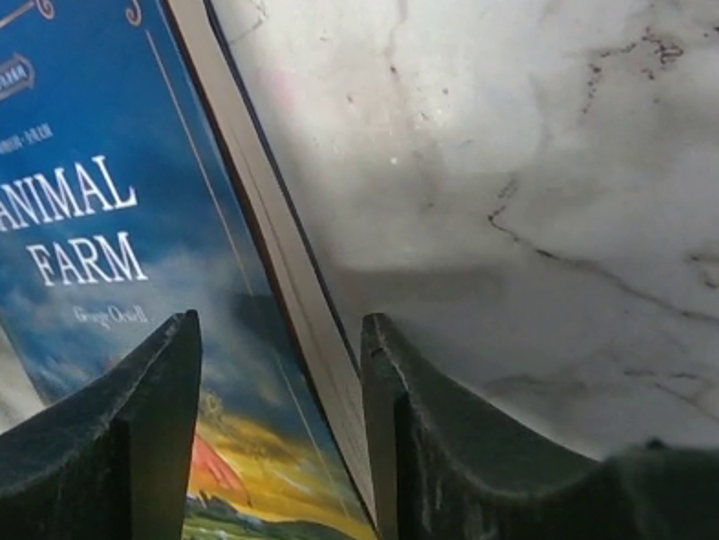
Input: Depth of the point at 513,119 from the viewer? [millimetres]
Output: 113 mm
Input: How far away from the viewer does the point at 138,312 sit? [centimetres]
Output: 18.1 cm
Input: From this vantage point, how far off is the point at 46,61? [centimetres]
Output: 15.3 cm
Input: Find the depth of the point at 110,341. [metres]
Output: 0.197 m
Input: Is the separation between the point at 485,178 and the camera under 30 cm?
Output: Yes
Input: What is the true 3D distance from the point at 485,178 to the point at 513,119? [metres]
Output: 0.012 m
